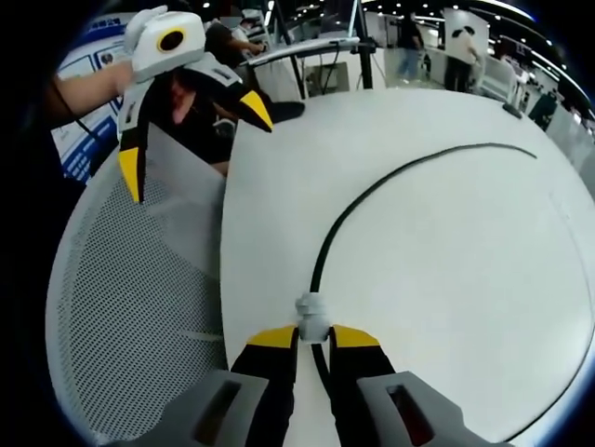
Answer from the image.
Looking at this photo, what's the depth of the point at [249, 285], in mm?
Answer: 179 mm
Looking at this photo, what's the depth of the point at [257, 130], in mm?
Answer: 350 mm
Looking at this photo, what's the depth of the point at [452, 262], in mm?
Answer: 150 mm
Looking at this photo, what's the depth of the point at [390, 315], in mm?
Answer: 141 mm
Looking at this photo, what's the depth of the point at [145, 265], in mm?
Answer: 156 mm
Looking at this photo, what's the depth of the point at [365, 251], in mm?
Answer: 175 mm
